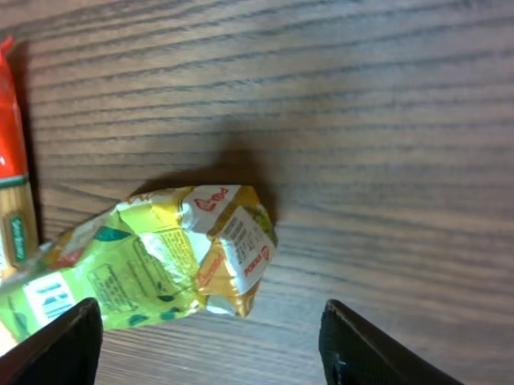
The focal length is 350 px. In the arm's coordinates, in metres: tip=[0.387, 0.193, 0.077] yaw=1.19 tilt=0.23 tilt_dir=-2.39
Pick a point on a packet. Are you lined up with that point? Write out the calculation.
Packet: pixel (167, 257)
Going straight down, the gripper lands at: (225, 266)
Gap right in the image ≈ -0.022 m
Gap up in the image ≈ -0.001 m
Image right, in the arm's axes = (cos(yaw), sin(yaw)) = (cos(1.19), sin(1.19)) = (0.372, 0.928)
Image up, in the arm's axes = (-sin(yaw), cos(yaw)) = (-0.928, 0.372)
Move = gap right × image right + gap up × image up = -0.022 × (0.372, 0.928) + (-0.001) × (-0.928, 0.372) = (-0.007, -0.021) m
Goal = tip + move = (0.387, 0.193) + (-0.007, -0.021) = (0.380, 0.172) m
Length of the move = √((-0.007)² + (-0.021)²) = 0.022 m
Lined up (within 0.02 m)? 0.022 ≥ 0.02, so no
